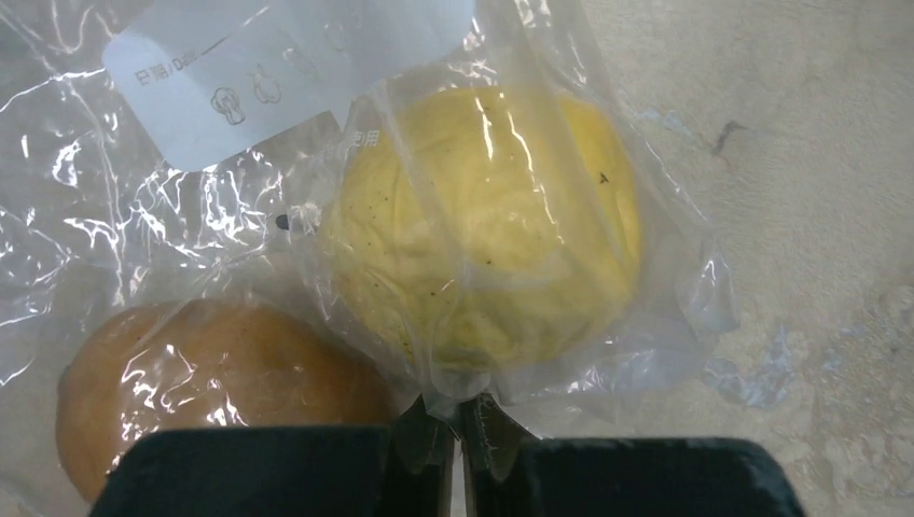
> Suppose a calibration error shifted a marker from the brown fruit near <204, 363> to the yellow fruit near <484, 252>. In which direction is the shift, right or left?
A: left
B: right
B
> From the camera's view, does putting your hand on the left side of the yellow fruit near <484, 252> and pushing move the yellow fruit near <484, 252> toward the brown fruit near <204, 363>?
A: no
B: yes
A
